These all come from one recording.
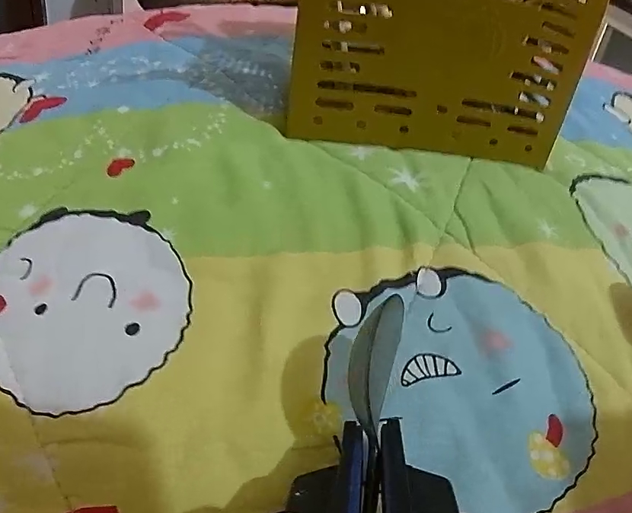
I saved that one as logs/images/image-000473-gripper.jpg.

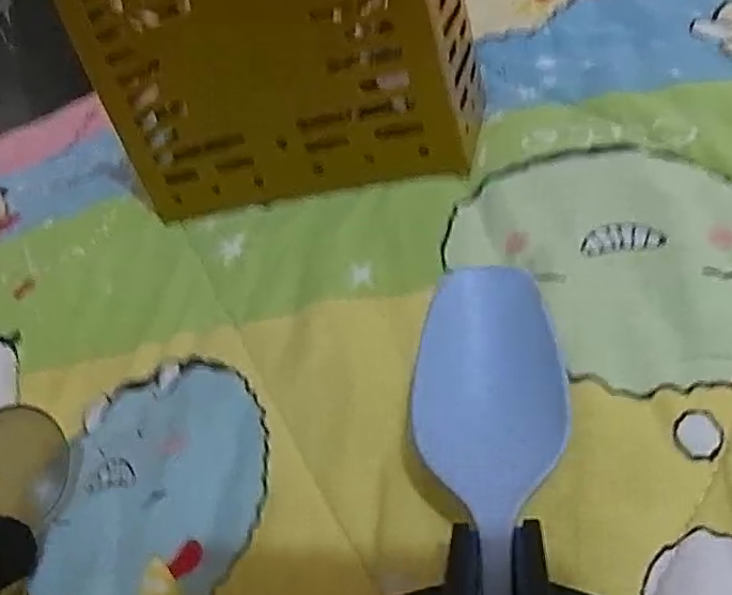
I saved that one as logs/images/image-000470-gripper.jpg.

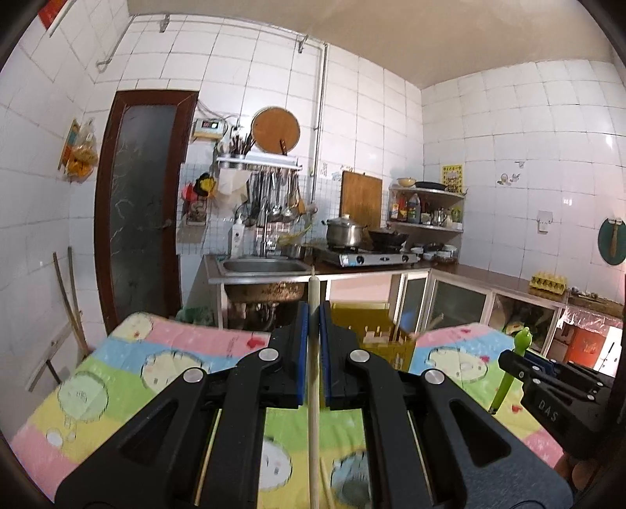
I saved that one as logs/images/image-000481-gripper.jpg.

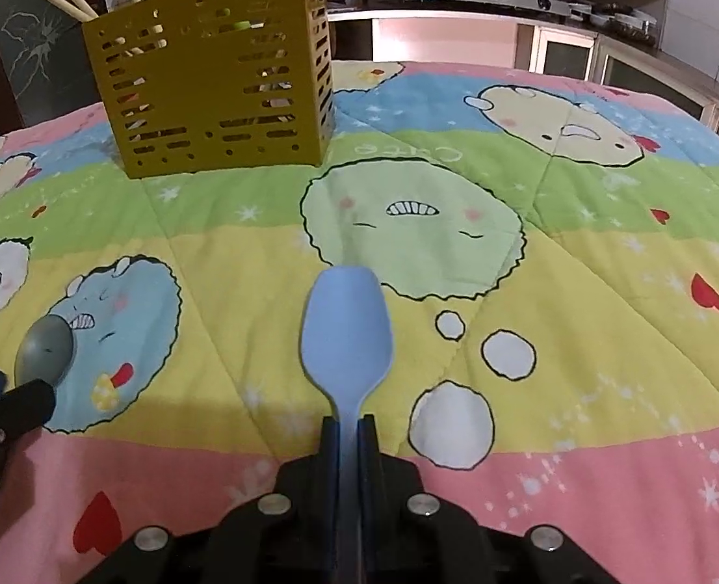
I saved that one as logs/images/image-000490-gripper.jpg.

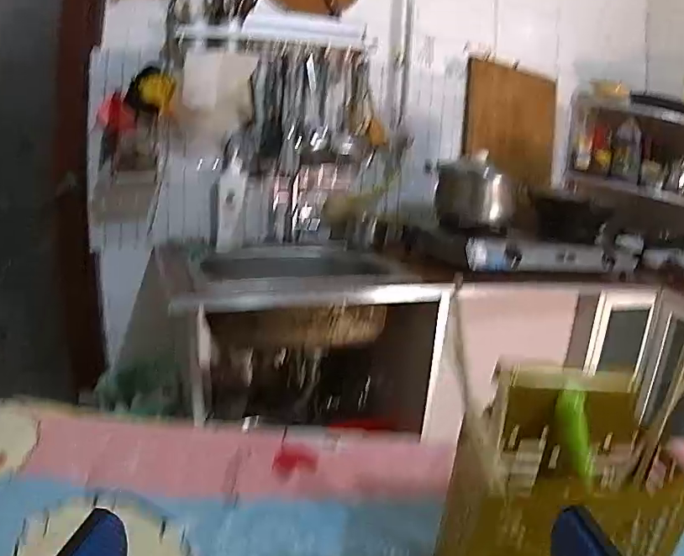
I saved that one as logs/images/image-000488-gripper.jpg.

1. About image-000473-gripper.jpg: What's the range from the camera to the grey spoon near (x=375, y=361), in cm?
14
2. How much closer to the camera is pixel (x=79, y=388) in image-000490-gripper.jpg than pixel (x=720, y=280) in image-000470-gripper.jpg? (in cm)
3
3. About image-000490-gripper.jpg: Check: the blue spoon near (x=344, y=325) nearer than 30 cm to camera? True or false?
true
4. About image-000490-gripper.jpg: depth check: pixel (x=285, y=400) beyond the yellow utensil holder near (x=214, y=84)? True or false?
false
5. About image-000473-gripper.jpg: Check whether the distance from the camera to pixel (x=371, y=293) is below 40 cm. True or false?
true
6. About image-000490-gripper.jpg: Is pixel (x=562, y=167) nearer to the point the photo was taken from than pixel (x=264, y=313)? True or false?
false
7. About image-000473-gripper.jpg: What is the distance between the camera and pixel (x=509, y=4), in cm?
19
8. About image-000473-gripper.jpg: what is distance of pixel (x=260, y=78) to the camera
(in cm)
28
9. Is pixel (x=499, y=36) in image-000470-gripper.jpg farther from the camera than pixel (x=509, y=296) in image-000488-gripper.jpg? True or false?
false
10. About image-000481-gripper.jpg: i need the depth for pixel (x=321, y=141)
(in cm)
175
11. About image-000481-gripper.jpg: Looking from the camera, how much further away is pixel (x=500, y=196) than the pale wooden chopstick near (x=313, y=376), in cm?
148
